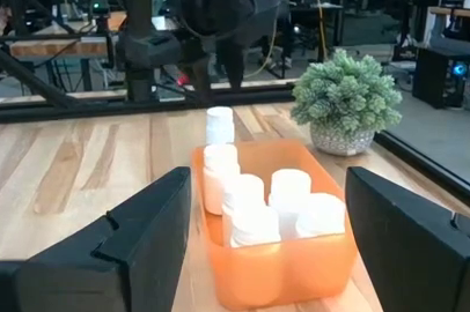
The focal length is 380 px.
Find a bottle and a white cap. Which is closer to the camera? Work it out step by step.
Bottle: pixel (221, 154), depth ≈ 40.3 cm
White cap: pixel (255, 218), depth ≈ 30.4 cm
Depths: 30.4 < 40.3
Answer: white cap
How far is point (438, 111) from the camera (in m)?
3.450
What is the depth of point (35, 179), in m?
0.501
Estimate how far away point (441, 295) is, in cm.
6.6
